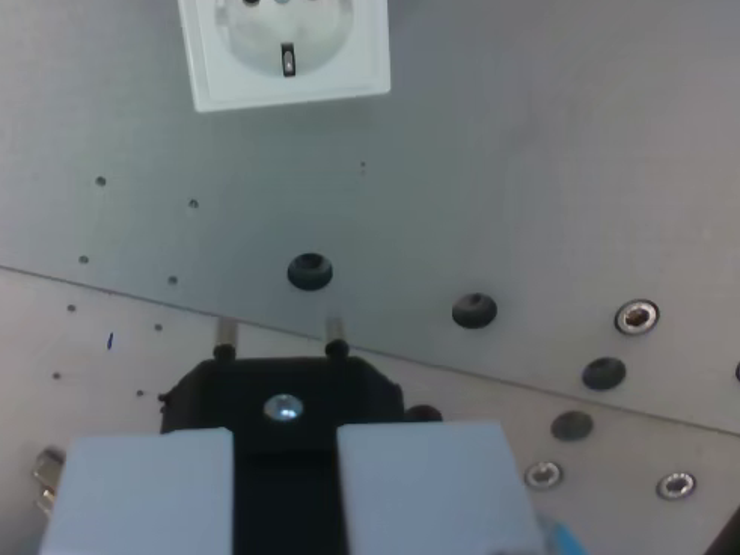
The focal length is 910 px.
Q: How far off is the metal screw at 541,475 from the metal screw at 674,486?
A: 6.3 cm
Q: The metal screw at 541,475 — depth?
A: 41.9 cm
